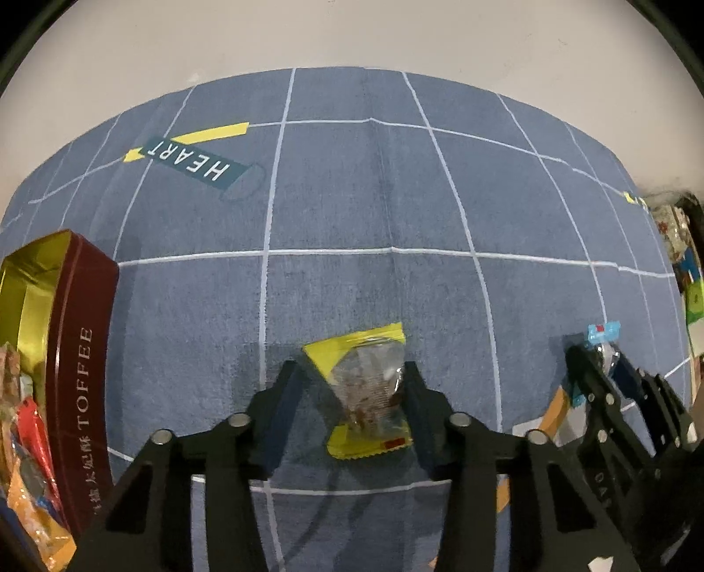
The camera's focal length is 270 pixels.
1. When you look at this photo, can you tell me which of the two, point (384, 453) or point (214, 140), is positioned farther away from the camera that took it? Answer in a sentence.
In terms of distance to the camera, between point (384, 453) and point (214, 140) the larger belongs to point (214, 140).
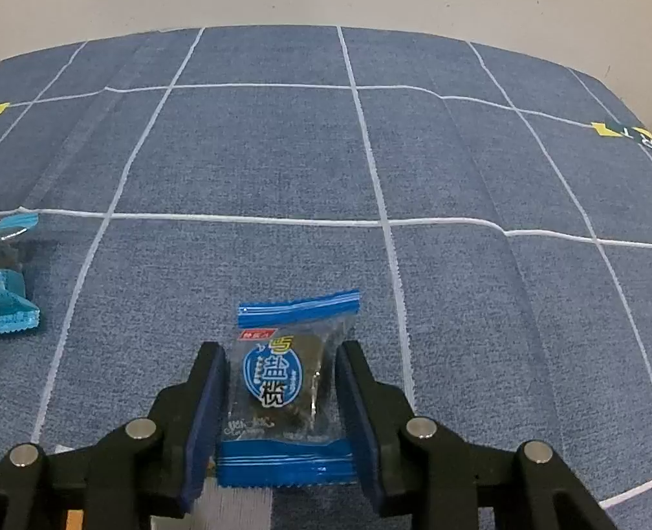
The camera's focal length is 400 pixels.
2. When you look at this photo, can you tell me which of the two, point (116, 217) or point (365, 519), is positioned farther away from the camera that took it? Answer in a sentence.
In terms of distance to the camera, between point (116, 217) and point (365, 519) the larger belongs to point (116, 217).
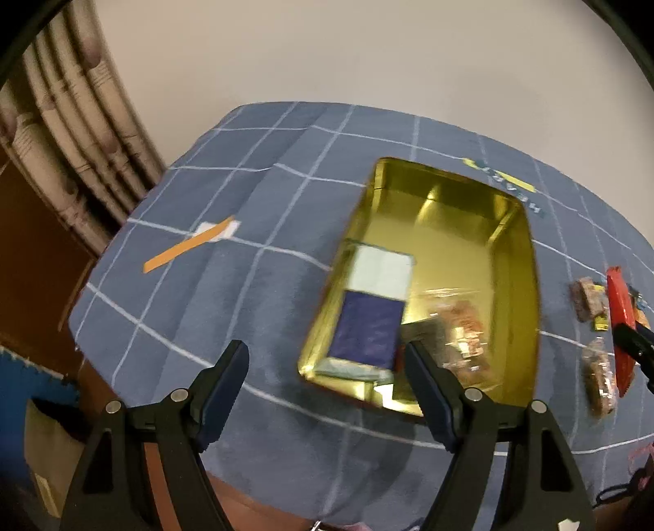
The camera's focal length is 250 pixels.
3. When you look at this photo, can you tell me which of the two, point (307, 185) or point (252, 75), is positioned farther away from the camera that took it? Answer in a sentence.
In terms of distance to the camera, between point (307, 185) and point (252, 75) the larger belongs to point (252, 75).
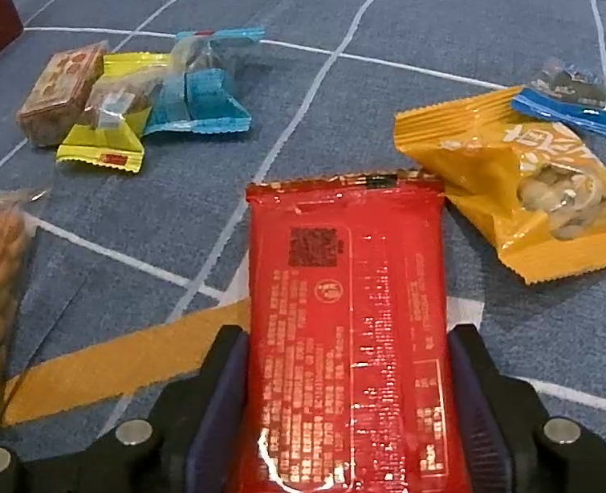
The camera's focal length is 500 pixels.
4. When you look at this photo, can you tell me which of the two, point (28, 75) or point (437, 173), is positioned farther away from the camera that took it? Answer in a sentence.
In terms of distance to the camera, between point (28, 75) and point (437, 173) the larger belongs to point (28, 75).
